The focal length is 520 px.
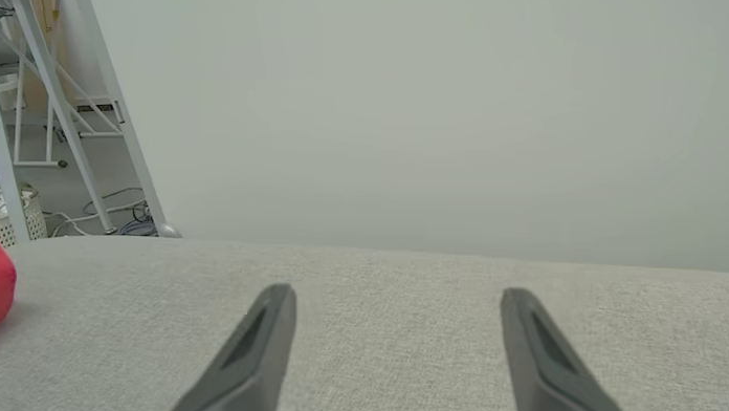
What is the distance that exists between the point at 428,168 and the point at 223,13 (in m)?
0.324

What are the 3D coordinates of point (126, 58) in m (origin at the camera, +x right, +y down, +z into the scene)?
(-0.343, -0.211, 0.767)

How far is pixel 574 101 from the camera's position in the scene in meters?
0.561

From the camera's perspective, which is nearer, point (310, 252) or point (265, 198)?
point (310, 252)

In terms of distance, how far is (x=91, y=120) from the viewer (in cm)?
279.1

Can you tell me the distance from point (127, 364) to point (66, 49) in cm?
281.7

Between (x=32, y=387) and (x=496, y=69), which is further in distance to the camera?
(x=496, y=69)

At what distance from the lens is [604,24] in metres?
0.520

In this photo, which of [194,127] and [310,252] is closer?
[310,252]

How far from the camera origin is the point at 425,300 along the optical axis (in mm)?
375

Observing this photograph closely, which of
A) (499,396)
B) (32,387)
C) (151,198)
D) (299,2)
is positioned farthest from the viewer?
(151,198)

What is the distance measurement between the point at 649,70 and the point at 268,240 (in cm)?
56.3

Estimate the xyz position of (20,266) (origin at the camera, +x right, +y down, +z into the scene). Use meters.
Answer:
(-0.354, 0.063, 0.529)

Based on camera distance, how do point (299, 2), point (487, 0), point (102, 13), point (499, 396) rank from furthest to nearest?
1. point (102, 13)
2. point (299, 2)
3. point (487, 0)
4. point (499, 396)

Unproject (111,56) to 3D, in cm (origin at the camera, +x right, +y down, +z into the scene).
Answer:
(-36.8, -21.6, 77.6)

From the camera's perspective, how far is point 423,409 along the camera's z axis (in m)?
0.273

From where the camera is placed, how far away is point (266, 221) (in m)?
0.800

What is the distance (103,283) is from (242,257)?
0.124m

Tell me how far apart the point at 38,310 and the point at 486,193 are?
0.490 metres

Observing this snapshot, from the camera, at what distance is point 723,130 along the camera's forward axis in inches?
20.38

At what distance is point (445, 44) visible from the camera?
587 millimetres

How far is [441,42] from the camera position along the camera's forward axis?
58.7 cm

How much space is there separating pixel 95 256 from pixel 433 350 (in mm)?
381
